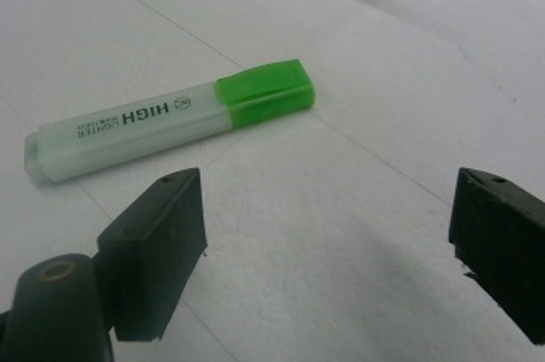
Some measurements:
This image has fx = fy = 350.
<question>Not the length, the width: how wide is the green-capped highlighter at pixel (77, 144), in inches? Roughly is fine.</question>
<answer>1 in.</answer>
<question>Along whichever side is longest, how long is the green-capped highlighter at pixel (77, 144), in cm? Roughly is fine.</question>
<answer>12 cm.</answer>
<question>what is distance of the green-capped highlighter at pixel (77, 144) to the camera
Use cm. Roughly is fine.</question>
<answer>14 cm.</answer>
